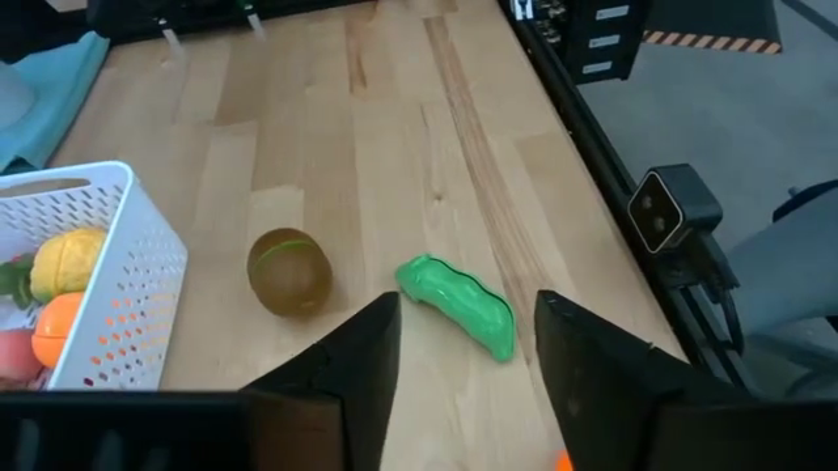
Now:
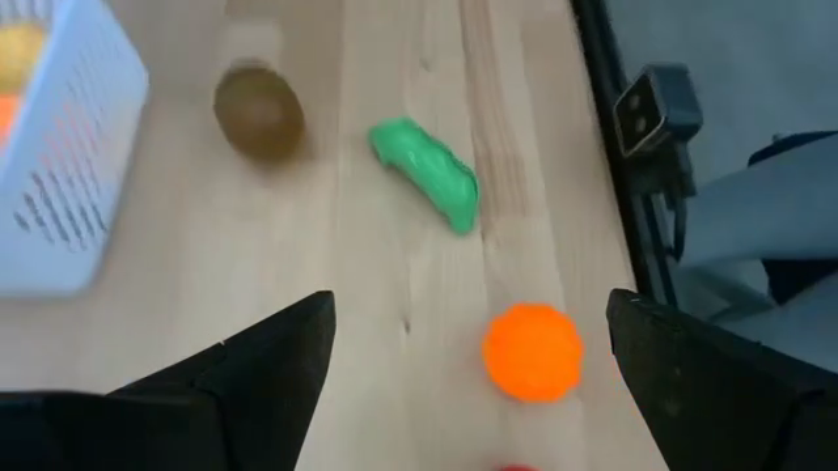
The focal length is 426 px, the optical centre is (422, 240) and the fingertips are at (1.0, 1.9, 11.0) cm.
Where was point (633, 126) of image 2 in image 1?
[651, 225]
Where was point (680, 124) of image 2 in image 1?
[700, 218]
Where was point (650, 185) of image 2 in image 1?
[685, 279]
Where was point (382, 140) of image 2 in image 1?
[409, 278]
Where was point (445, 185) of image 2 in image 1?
[479, 314]
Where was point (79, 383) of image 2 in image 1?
out of view
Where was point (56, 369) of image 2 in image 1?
out of view
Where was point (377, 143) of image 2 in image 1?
[405, 281]
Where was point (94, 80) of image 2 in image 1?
[141, 271]
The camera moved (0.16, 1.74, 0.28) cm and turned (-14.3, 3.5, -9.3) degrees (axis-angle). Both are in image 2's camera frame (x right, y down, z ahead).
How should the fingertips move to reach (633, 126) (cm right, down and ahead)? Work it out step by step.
Match in image 1: (651, 225)
Lens distortion: small
Without the rotation = (651, 225) rotated by (14.3, -3.5, 9.3) degrees = (633, 154)
Shift in y = 154 - 126 = 28 px
Pixels from centre = 154 - 240 = -86 px
Depth = (focal length * move down - pixels from centre * move ahead) / shift = (426 * 1.74 - (-86) * 0.28) / 28 = (741.24 - (-24.08)) / 28 = 765.32 / 28 = 27.3 cm
Right of the camera = (x - centre x) * depth / focal length = (633 - 422) * 27.3 / 426 = 13.5 cm
Down from the camera = (y - centre y) * depth / focal length = (126 - 240) * 27.3 / 426 = -7.3 cm
Offset = (right, down, depth) - fingertips = (13.5, -7.3, 27.3) - (1.0, 1.9, 11.0) = (12.5, -9.2, 16.3) cm
Between the fingers? no
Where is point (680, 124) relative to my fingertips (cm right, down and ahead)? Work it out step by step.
Match in image 1: (700, 218)
Lens distortion: small
Without the rotation = (700, 218) rotated by (14.3, -3.5, 9.3) degrees = (681, 155)
Shift in y = 155 - 124 = 31 px
Pixels from centre = 155 - 240 = -85 px
Depth = (focal length * move down - pixels from centre * move ahead) / shift = (426 * 1.74 - (-85) * 0.28) / 31 = (741.24 - (-23.8)) / 31 = 765.04 / 31 = 24.7 cm
Right of the camera ≈ 15.1 cm
Down from the camera ≈ -6.8 cm
Offset = (right, down, depth) - fingertips = (15.1, -6.8, 24.7) - (1.0, 1.9, 11.0) = (14.1, -8.7, 13.7) cm
Between the fingers? no
